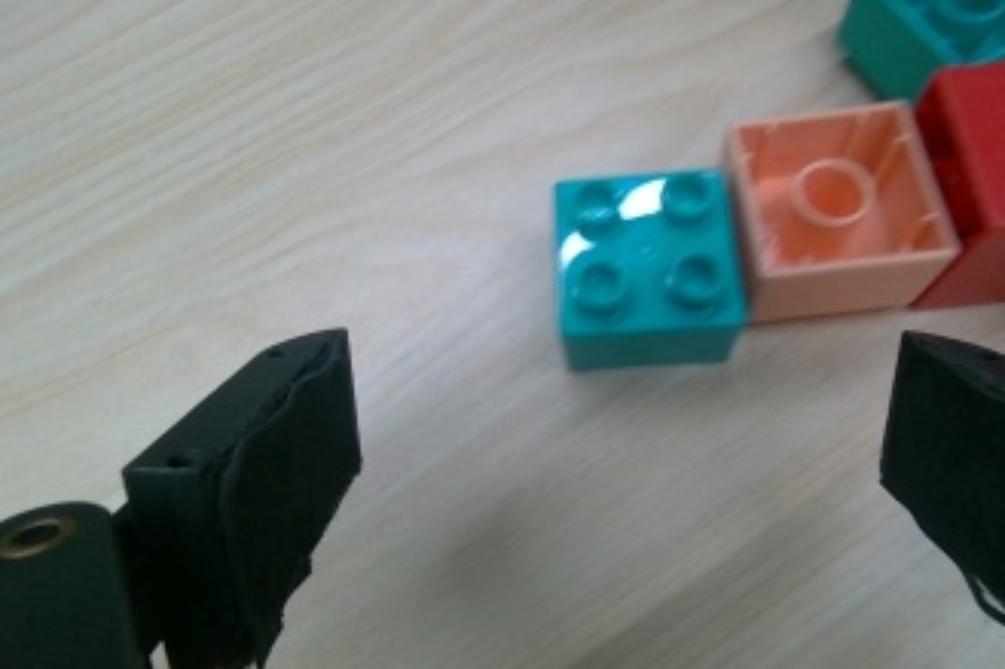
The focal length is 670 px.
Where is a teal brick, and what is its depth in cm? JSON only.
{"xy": [649, 270], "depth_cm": 11.7}
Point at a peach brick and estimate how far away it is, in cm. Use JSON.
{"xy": [844, 206], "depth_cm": 11.8}
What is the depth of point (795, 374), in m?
0.126
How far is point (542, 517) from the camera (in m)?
0.122
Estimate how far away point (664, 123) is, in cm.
15.1
